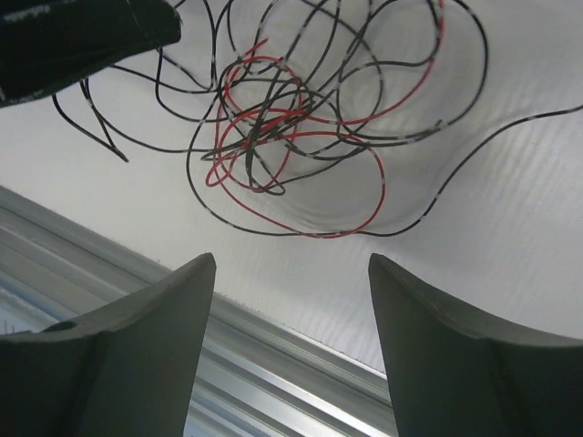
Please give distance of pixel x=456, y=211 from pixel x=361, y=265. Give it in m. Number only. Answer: 0.06
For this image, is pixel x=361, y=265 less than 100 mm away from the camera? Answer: No
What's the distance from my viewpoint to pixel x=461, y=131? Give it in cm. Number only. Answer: 17
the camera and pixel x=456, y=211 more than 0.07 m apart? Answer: Yes
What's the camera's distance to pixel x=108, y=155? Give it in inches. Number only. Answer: 10
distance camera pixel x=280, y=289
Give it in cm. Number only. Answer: 23
